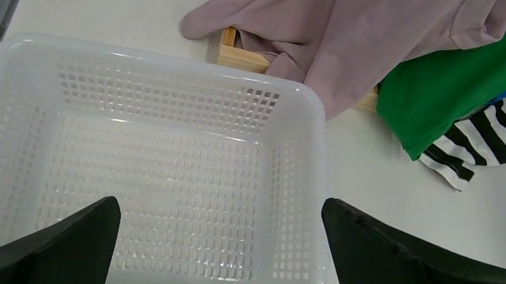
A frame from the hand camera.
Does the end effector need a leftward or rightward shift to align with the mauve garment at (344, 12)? right
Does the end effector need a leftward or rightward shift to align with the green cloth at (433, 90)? right
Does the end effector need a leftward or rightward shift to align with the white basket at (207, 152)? left
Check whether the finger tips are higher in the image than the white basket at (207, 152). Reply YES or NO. NO
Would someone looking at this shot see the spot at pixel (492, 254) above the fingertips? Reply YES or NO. NO
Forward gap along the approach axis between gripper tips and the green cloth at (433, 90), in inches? roughly 10.1 in
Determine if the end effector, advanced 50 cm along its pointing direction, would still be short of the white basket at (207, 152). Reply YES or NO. NO
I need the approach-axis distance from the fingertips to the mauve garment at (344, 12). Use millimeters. roughly 301 mm
